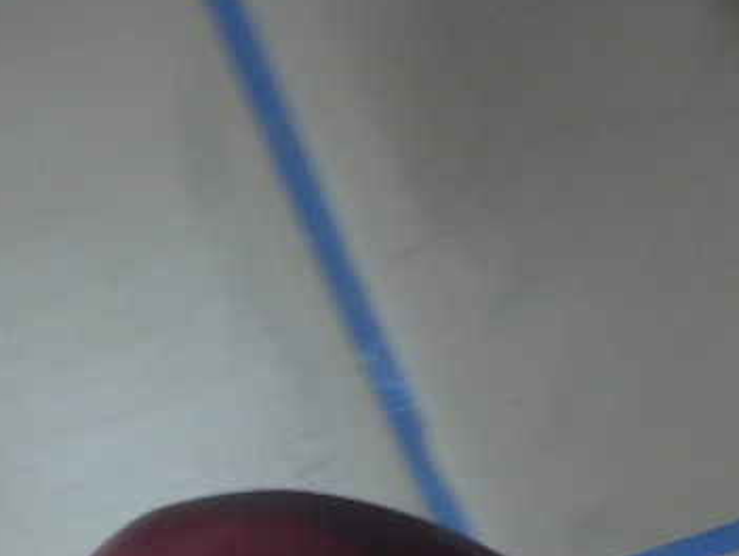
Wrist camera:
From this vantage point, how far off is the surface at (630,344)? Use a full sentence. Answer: The surface at (630,344) appears at a camera distance of 290 millimeters.
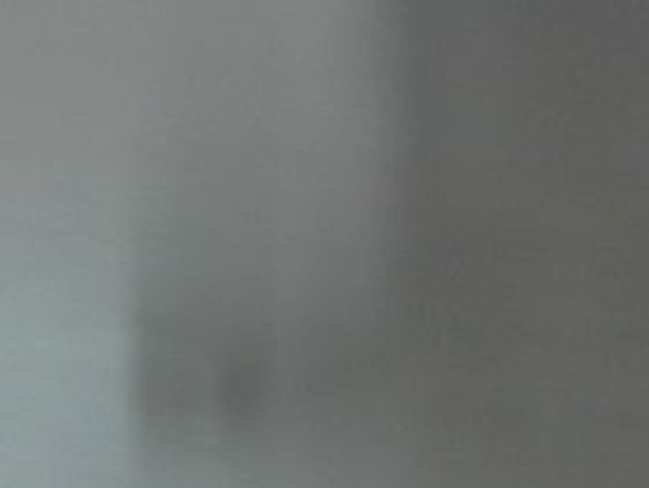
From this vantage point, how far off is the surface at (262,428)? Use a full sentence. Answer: The surface at (262,428) appears at a camera distance of 243 millimeters.
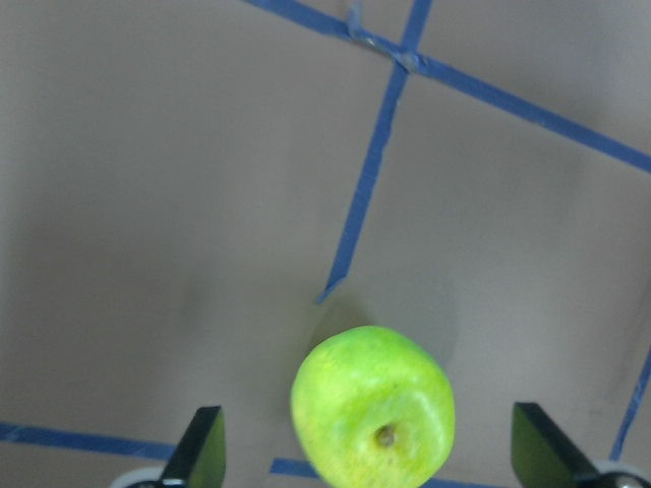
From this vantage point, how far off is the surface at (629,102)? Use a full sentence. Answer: The surface at (629,102) appears at a camera distance of 289 millimeters.
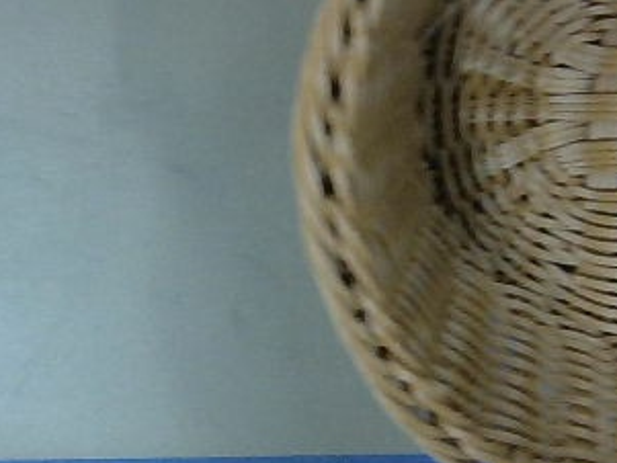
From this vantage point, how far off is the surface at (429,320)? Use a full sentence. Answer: The surface at (429,320) appears at a camera distance of 295 millimeters.
